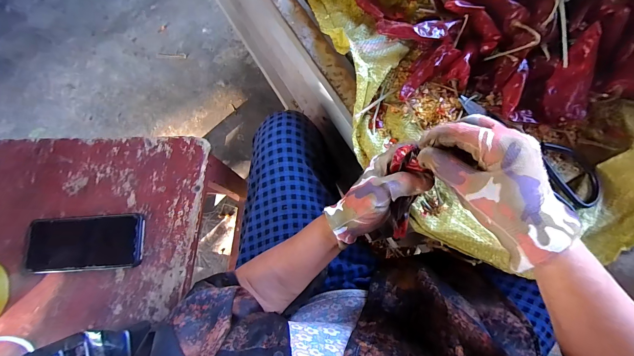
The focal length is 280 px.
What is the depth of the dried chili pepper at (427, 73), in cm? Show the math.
Endpoints: (399, 97), (457, 49)
Real size ≈ 9.5 cm
Apparent size = √((457 - 399)² + (97 - 49)²) = 75 px
Distance = focal length × real size / apparent size = 280 × 9.5 / 75 = 35.5 cm
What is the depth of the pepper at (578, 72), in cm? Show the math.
Endpoints: (593, 22), (573, 121)
Real size ≈ 11.5 cm
Apparent size = √((593 - 573)² + (121 - 22)²) = 101 px
Distance = focal length × real size / apparent size = 280 × 11.5 / 101 = 31.9 cm
